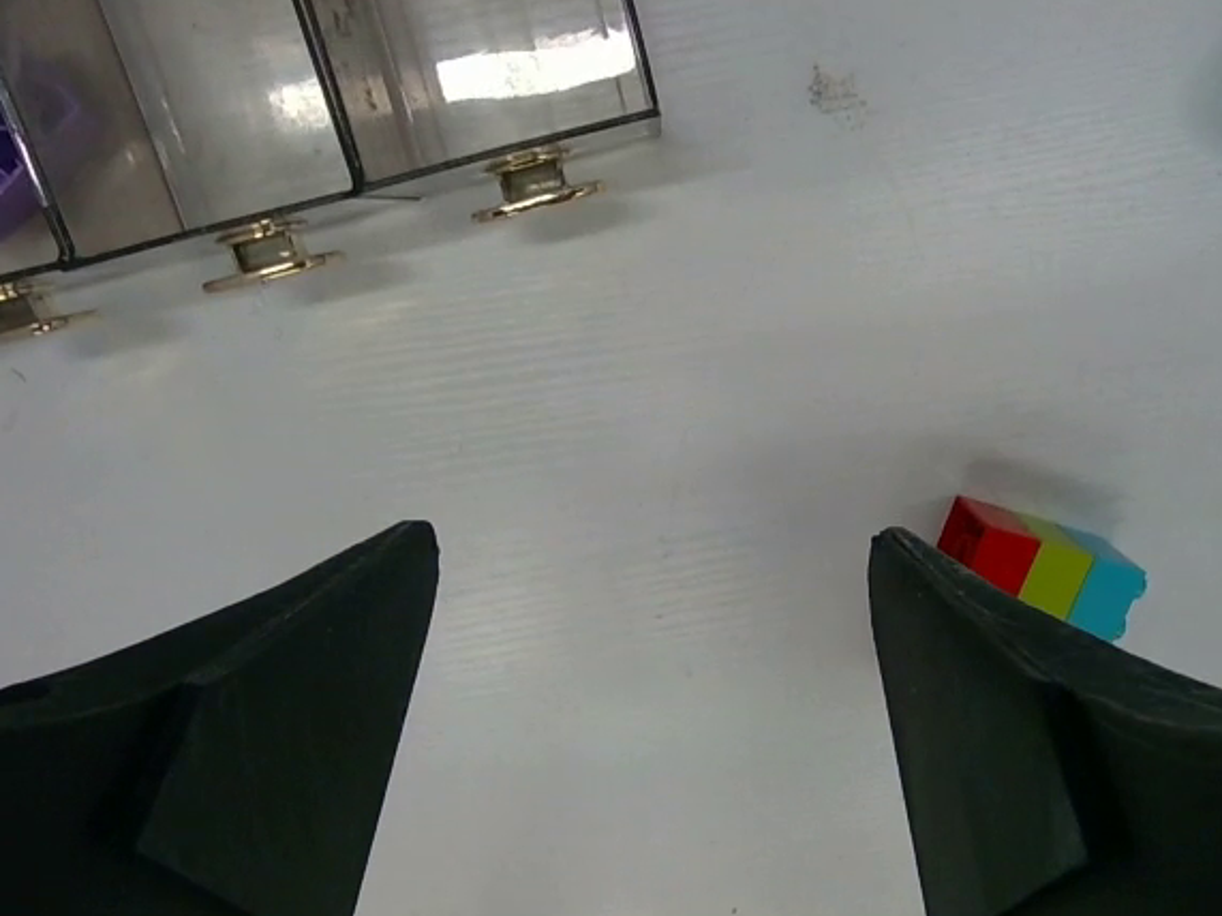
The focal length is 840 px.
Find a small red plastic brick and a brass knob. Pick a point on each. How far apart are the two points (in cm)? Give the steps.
Small red plastic brick: at (987, 540), depth: about 27.0 cm
Brass knob: at (268, 251), depth: about 23.6 cm
Difference across the image: about 23.3 cm
Depth difference = 27.0 - 23.6 = 3.4 cm
Distance = sqrt(difference across the image^2 + depth difference^2) = sqrt(23.3^2 + 3.4^2) = 23.5 cm
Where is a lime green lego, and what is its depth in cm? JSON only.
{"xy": [1062, 563], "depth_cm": 27.2}
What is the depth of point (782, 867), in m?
0.34
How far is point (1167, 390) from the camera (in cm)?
28.8
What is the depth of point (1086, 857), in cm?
6.9
